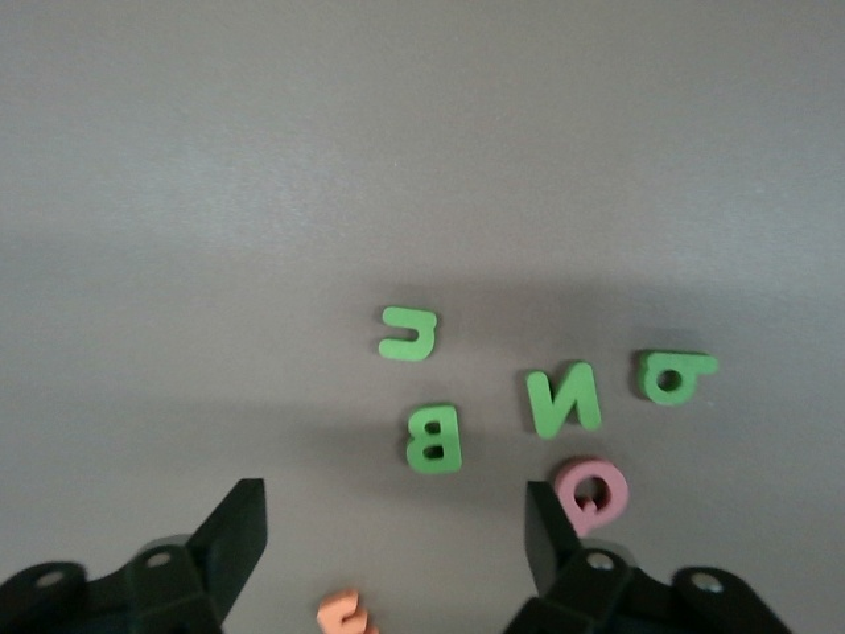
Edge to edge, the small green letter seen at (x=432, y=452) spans 2 centimeters.
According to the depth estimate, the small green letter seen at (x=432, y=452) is 24 centimeters from the camera.
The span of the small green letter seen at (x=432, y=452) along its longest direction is 3 centimeters.
